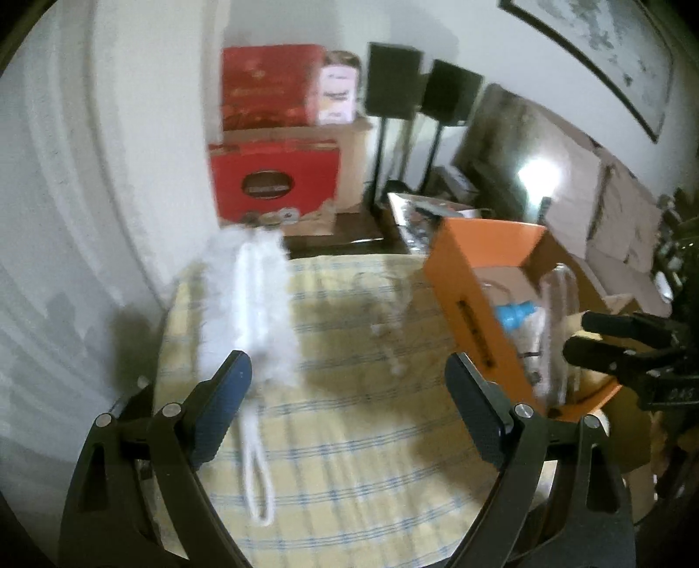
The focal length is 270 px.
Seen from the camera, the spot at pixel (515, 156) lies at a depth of 77.6 centimetres.
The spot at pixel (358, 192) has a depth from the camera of 72.3 centimetres.
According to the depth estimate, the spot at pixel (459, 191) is 90.5 centimetres from the camera.
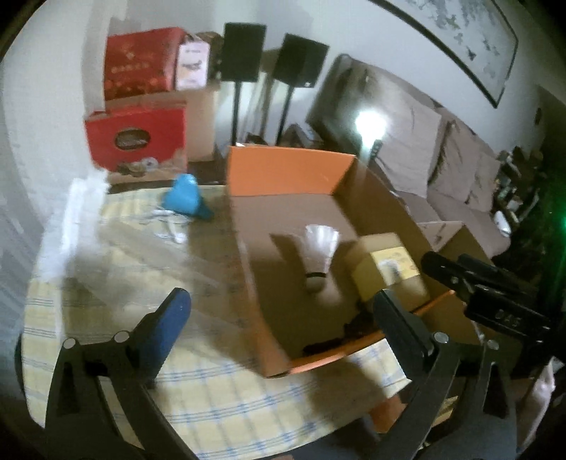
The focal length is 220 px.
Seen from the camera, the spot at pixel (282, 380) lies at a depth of 19.4 centimetres.
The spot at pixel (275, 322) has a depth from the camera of 23.9 centimetres.
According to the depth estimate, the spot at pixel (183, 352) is 19.1 centimetres from the camera.
